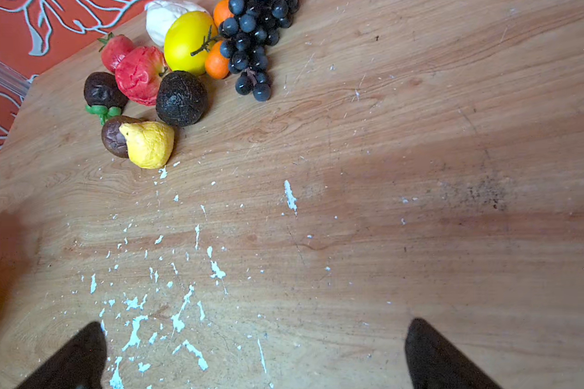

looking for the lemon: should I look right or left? left
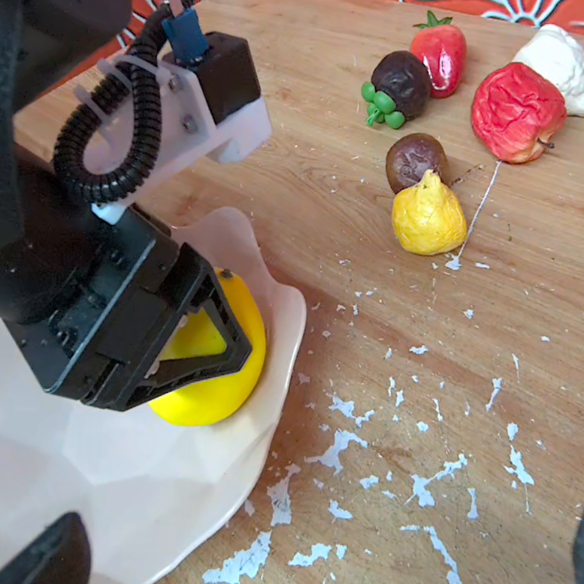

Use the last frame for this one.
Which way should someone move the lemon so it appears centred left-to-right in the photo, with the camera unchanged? left
